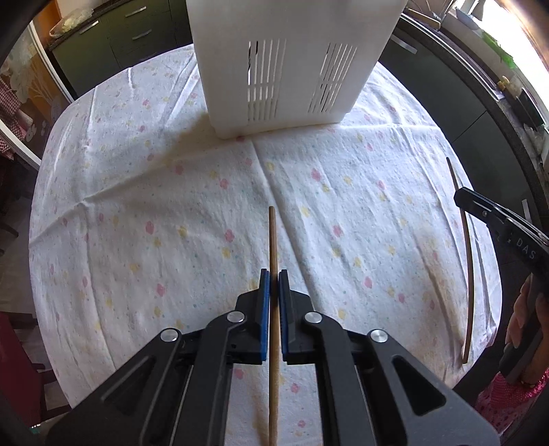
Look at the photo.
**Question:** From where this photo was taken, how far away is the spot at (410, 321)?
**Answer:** 14.4cm

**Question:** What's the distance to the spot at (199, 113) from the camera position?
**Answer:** 18.5cm

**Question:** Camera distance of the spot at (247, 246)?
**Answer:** 15.2cm

